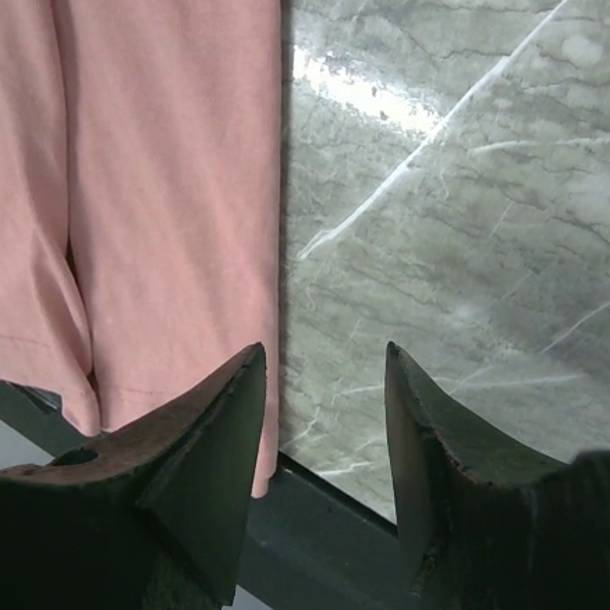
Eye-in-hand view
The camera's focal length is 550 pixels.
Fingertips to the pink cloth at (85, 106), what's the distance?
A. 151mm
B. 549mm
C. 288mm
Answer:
A
